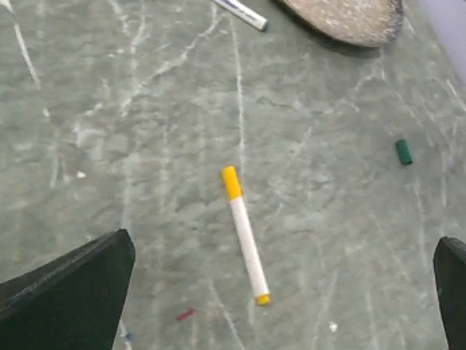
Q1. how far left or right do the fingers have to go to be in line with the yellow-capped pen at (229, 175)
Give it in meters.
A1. It's 0.062 meters to the left.

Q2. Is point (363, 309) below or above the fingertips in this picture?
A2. Point (363, 309) appears below the fingertips in the picture.

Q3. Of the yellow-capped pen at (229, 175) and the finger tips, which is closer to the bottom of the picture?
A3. The finger tips are nearer the bottom of the picture than the yellow-capped pen at (229, 175).

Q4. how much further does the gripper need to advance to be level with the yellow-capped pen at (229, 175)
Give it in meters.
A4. Still 0.217 meters.

